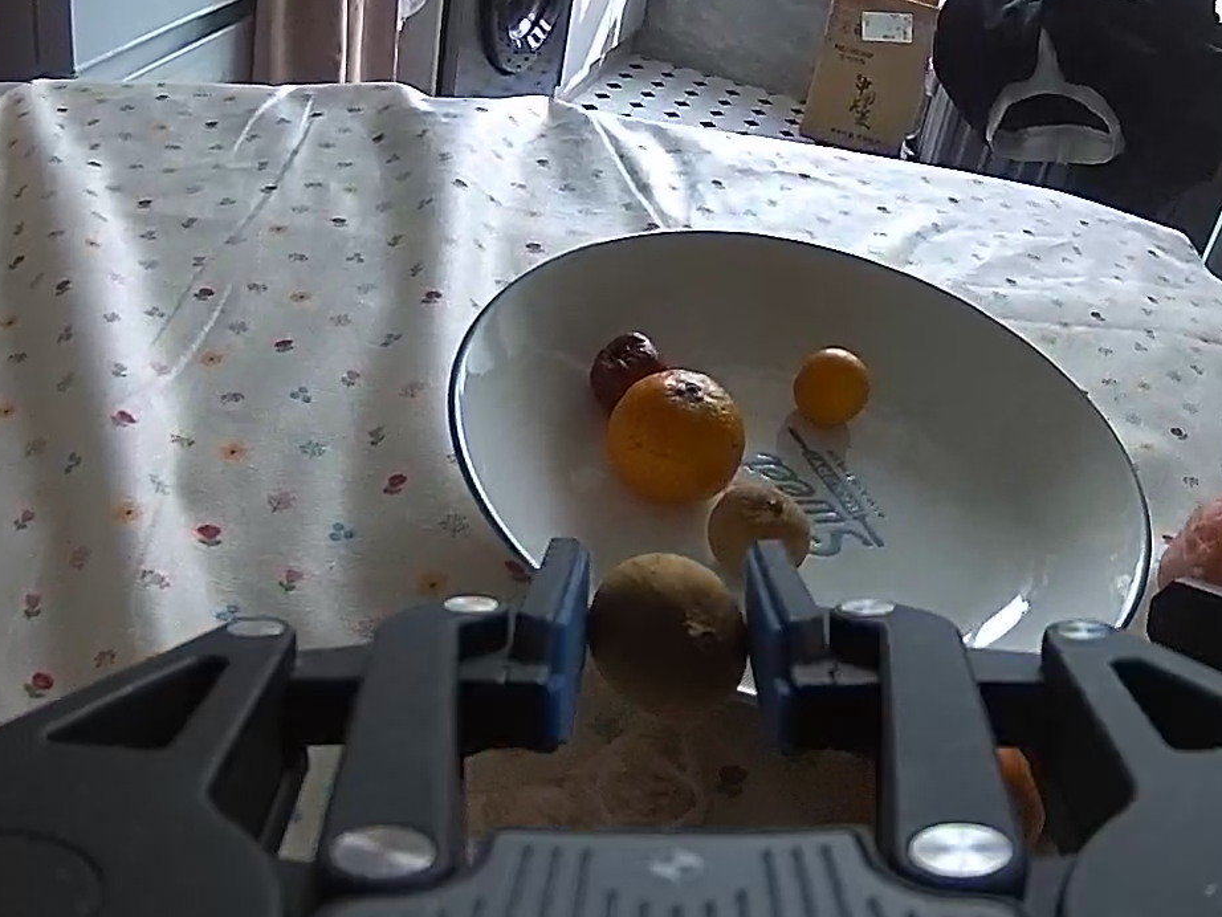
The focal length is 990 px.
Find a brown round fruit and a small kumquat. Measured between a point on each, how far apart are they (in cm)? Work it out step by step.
Brown round fruit: at (668, 628), depth ≈ 12.3 cm
Small kumquat: at (831, 387), depth ≈ 31.8 cm
Offset across the image ≈ 5.6 cm
Depth offset = 31.8 - 12.3 = 19.5 cm
Distance = √(offset across the image² + depth offset²) = √(5.6² + 19.5²) = 20.3 cm
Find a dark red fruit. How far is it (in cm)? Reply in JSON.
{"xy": [628, 363], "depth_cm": 29.9}
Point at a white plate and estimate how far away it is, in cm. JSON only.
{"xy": [1017, 573], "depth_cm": 27.3}
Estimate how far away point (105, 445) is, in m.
0.242
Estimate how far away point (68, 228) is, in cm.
32.4
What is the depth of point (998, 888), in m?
0.056
